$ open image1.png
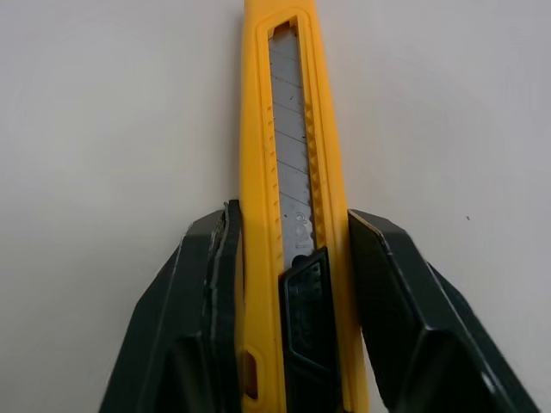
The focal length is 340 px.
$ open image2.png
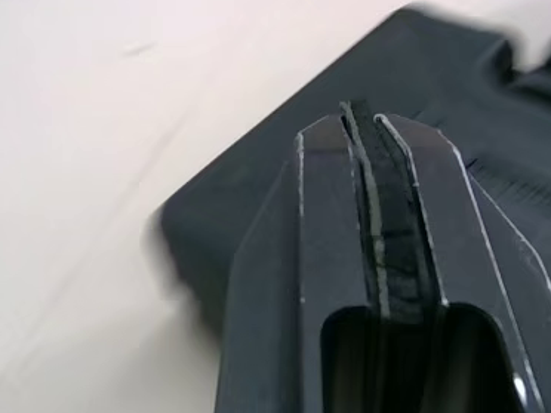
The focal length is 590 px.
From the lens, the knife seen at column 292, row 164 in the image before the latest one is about 98 mm away.
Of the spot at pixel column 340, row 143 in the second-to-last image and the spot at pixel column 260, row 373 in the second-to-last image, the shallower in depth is the spot at pixel column 260, row 373 in the second-to-last image.
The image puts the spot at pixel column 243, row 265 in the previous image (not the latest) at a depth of 80 mm.
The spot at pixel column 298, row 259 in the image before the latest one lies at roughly 89 mm from the camera.
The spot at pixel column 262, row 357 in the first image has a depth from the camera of 75 mm.
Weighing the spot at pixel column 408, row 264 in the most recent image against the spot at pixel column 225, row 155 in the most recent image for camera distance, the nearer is the spot at pixel column 408, row 264 in the most recent image.
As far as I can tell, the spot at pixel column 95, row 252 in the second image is 307 mm from the camera.
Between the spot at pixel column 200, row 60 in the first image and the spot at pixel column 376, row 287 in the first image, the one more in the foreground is the spot at pixel column 376, row 287 in the first image.
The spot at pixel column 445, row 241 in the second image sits 61 mm from the camera.
